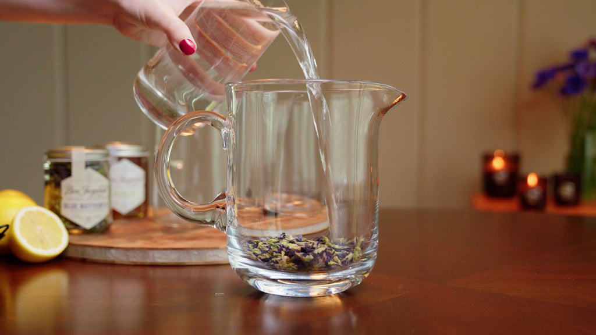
range the glass rim at (x=304, y=82) to the glass jug at (x=293, y=182):
75 millimeters.
less depth (the glass jug at (x=293, y=182) vs the jar lid at (x=70, y=149)):
The glass jug.
dist the glass candle holder at (x=500, y=173) to the jar lid at (x=70, y=149):
1132 millimeters.
spatial distance the lemon half at (x=37, y=235) to the glass jar at (x=78, y=188):
79 millimeters.
